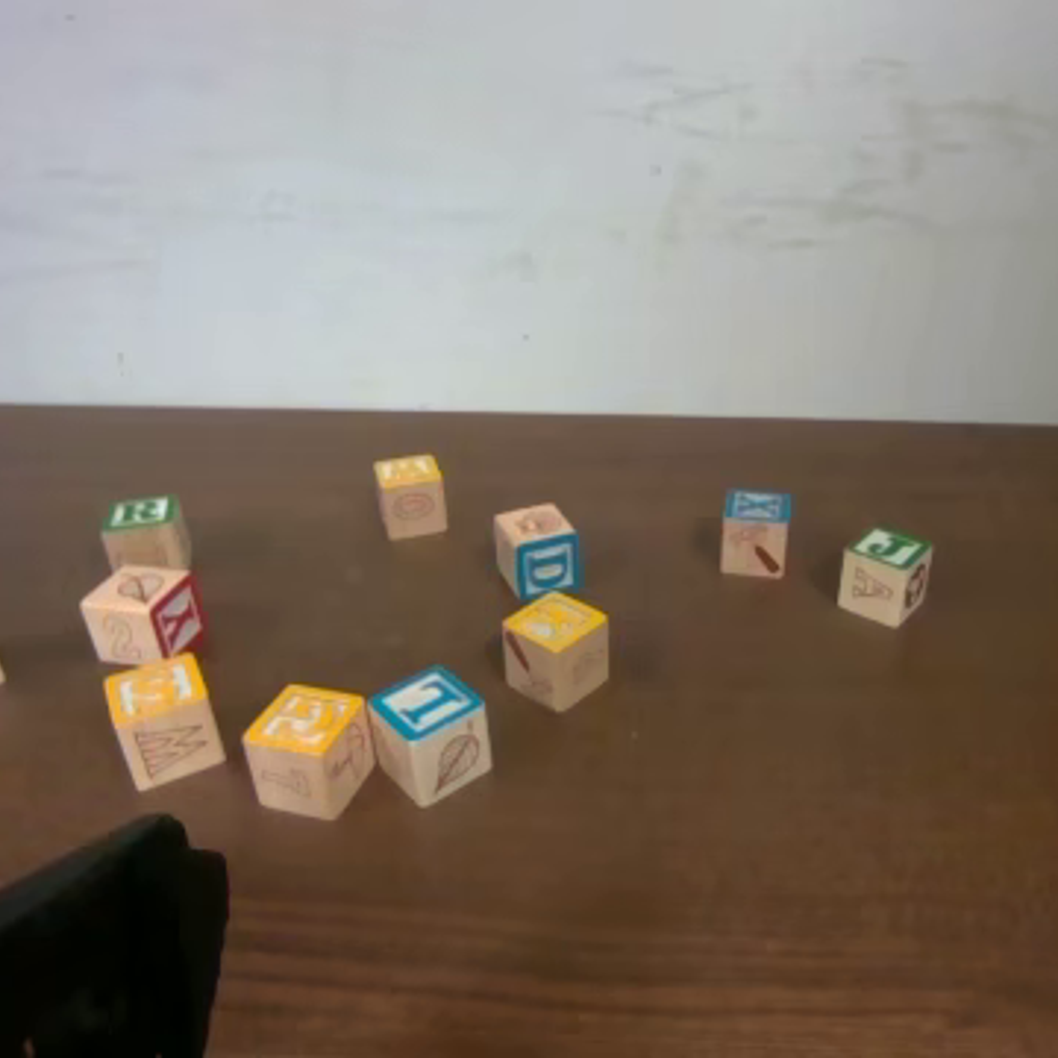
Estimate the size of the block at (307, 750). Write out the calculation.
Actual size ≈ 4.4 cm
Endpoints: (244, 738), (374, 763)
Size in pixels = √((374 − 244)² + (763 − 738)²) = 132 px
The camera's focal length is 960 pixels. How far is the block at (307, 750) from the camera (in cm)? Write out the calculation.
Distance = focal length × actual size ÷ size in pixels = 960 × 4.4 ÷ 132 = 32.0 cm
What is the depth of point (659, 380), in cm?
63.6
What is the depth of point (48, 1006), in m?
0.074
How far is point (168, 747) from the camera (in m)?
0.337
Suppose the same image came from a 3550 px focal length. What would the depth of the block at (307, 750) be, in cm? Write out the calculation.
Distance = focal length × actual size ÷ size in pixels = 3550 × 4.4 ÷ 132 = 118.3 cm
